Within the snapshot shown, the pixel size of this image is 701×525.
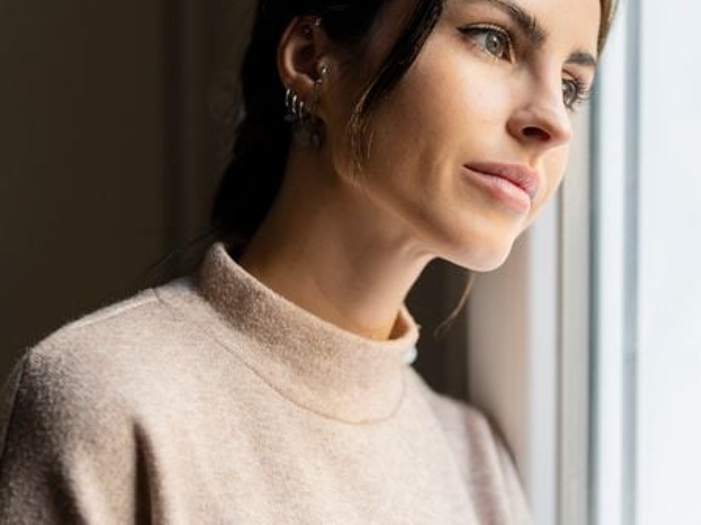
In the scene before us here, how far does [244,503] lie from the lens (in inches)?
32.6

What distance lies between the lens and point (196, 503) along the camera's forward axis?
0.81m

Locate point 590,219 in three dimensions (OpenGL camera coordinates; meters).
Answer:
(0.17, 0.03, -1.07)

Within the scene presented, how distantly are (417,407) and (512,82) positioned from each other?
0.24 metres

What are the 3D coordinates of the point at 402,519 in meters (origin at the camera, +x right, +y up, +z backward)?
(0.03, -0.16, -0.91)

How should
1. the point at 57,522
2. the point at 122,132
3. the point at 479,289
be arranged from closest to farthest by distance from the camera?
the point at 57,522 → the point at 479,289 → the point at 122,132

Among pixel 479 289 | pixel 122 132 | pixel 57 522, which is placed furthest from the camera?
pixel 122 132

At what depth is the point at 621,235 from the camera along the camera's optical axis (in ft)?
3.55

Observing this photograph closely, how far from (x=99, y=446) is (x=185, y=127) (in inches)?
27.8

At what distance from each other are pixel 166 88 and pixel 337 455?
639mm

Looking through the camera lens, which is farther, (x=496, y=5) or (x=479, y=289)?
(x=479, y=289)

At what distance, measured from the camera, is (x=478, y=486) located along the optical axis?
101 centimetres

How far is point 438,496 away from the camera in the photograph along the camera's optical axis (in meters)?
0.96

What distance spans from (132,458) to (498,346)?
35 cm

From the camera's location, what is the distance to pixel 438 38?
834mm

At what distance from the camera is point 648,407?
109cm

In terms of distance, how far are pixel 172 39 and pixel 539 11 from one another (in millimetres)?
657

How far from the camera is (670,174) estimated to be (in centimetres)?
109

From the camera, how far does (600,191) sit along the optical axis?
3.52 ft

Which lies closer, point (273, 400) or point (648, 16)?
point (273, 400)

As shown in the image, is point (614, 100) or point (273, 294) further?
point (614, 100)

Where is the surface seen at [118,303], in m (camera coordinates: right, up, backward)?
(-0.14, -0.02, -0.88)

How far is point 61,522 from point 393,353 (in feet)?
0.80
